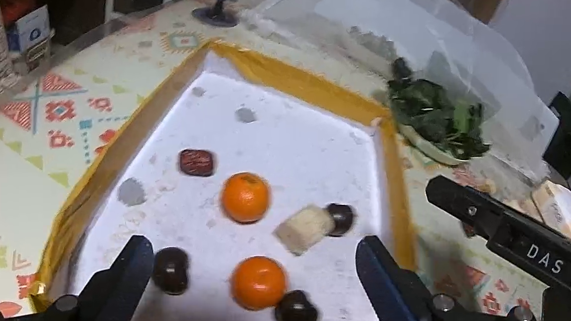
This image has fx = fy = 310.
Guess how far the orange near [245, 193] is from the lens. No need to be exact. 21 centimetres.
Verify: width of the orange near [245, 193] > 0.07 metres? Nope.
